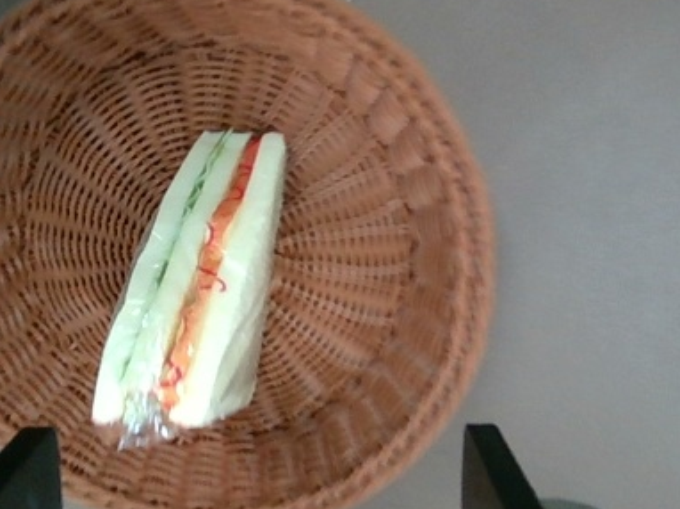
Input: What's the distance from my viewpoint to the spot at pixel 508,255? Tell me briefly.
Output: The depth is 375 millimeters.
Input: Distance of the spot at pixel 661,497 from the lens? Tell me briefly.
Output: It's 400 millimeters away.
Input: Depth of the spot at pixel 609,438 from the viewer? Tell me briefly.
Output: Somewhere near 395 millimeters.
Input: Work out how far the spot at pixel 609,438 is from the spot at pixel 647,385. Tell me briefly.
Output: Somewhere around 37 millimeters.
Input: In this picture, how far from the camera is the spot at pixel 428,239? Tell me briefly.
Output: About 363 millimeters.
